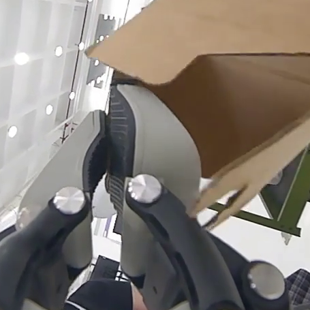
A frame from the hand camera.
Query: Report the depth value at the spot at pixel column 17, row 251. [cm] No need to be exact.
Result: About 7 centimeters.
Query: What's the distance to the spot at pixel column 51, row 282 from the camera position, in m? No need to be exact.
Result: About 0.08 meters.
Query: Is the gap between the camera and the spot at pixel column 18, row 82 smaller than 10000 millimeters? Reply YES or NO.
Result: YES.
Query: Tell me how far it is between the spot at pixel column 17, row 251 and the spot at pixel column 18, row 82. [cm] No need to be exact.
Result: About 592 centimeters.
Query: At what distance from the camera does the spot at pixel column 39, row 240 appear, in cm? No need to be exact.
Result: About 8 centimeters.
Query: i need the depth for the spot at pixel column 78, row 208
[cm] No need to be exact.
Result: About 8 centimeters.
